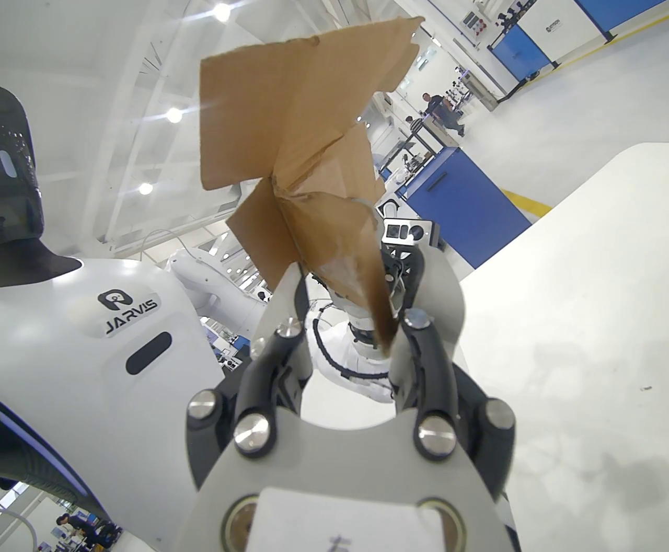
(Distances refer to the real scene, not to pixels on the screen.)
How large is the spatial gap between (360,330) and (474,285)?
534 millimetres

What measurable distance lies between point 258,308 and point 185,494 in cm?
35.9

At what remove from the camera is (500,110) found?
4816mm

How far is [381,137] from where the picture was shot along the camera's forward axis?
5.46 meters

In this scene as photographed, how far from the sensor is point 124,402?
0.26 metres

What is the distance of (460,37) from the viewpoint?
4.61 meters

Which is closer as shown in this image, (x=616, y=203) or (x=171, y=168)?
(x=616, y=203)

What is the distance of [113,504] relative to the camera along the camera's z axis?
22.0 centimetres

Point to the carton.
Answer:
(293, 119)

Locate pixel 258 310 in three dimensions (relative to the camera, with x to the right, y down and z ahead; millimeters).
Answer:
(-198, 109, 596)

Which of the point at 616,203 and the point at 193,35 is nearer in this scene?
the point at 616,203

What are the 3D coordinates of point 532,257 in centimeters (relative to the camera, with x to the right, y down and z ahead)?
(43.7, -1.6, 57.7)

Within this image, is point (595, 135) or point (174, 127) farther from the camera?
point (174, 127)

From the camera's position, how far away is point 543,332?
1.417 feet

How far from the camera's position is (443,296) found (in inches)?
3.74

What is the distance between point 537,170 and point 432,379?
9.590 feet

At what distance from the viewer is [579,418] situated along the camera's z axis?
0.995 feet

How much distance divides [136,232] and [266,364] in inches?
259.75
